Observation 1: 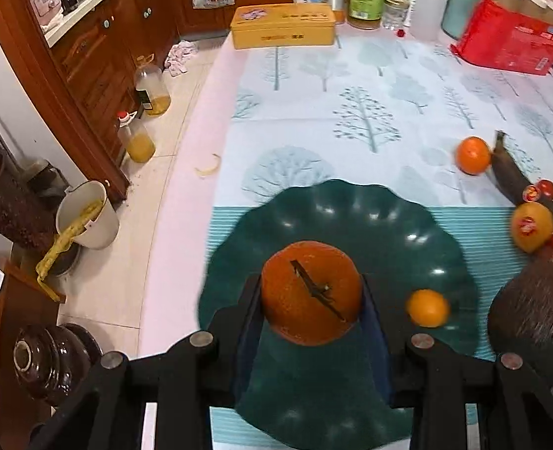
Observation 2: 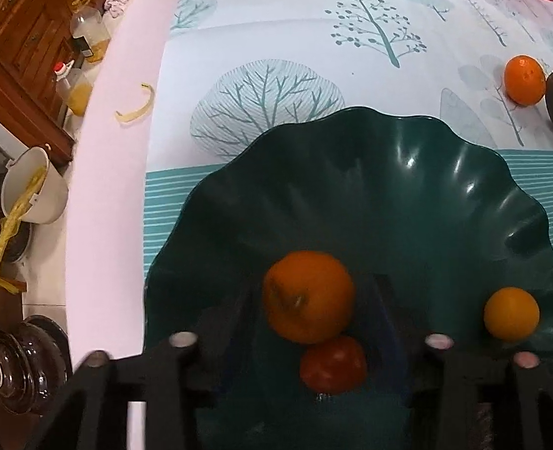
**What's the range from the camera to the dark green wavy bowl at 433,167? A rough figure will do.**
6 inches

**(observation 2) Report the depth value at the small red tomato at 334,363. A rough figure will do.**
5 inches

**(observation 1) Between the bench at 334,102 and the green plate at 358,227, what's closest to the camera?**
the green plate

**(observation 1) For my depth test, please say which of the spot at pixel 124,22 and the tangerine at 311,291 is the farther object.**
the spot at pixel 124,22

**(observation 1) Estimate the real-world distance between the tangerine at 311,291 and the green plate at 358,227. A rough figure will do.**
8 inches

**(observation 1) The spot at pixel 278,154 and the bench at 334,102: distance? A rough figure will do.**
5 inches

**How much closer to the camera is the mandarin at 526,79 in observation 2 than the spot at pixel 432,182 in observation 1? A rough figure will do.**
6 inches

